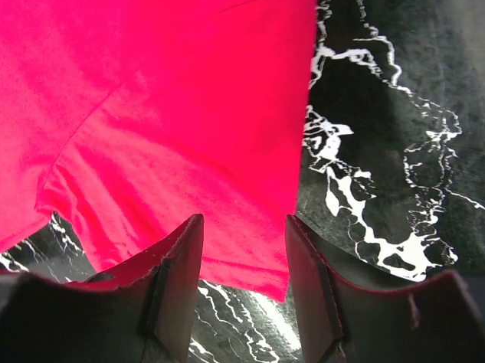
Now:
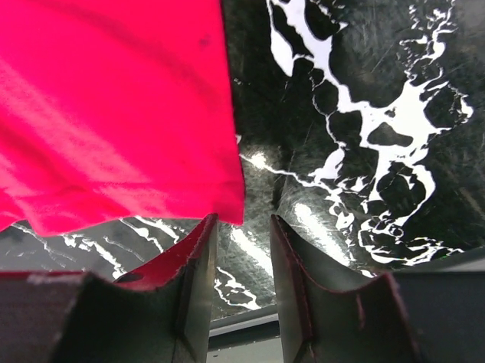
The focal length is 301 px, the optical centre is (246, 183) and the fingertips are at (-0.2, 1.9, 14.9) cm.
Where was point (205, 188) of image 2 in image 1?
[261, 271]
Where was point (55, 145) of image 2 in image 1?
[164, 224]
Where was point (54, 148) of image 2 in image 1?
[162, 226]
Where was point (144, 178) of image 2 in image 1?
[219, 256]
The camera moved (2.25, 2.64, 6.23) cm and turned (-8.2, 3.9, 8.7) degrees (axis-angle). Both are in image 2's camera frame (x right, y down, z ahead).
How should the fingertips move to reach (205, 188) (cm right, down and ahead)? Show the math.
Same point in image 1: (261, 271)
Lens distortion: small
Corrected for the turn = (261, 271) rotated by (8.2, -3.9, -8.7) degrees = (250, 224)
Parallax in x = 250 - 205 = 45 px
Pixels from centre = 250 - 246 = 4 px
Depth = (focal length * move right - pixels from centre * move ahead) / parallax = (301 * 2.25 - 4 * 6.23) / 45 = (677.25 - 24.92) / 45 = 652.33 / 45 = 14.5 cm
Right of the camera = (x - centre x) * depth / focal length = (205 - 246) * 14.5 / 301 = -2.0 cm
Down from the camera = (y - centre y) * depth / focal length = (188 - 183) * 14.5 / 301 = 0.2 cm
Offset = (right, down, depth) - fingertips = (-2.0, 0.2, 14.5) - (-0.2, 1.9, 14.9) = (-1.8, -1.7, -0.4) cm
Between the fingers? maybe
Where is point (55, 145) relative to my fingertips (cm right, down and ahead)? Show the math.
Same point in image 1: (164, 224)
Lens distortion: small
Corrected for the turn = (164, 224) rotated by (8.2, -3.9, -8.7) degrees = (147, 195)
Parallax in x = 147 - 55 = 92 px
Pixels from centre = 147 - 246 = -99 px
Depth = (focal length * move right - pixels from centre * move ahead) / parallax = (301 * 2.25 - (-99) * 6.23) / 92 = (677.25 - (-616.77)) / 92 = 1294.02 / 92 = 14.1 cm
Right of the camera = (x - centre x) * depth / focal length = (55 - 246) * 14.1 / 301 = -8.9 cm
Down from the camera = (y - centre y) * depth / focal length = (145 - 183) * 14.1 / 301 = -1.8 cm
Offset = (right, down, depth) - fingertips = (-8.9, -1.8, 14.1) - (-0.2, 1.9, 14.9) = (-8.7, -3.7, -0.8) cm
Between the fingers? no
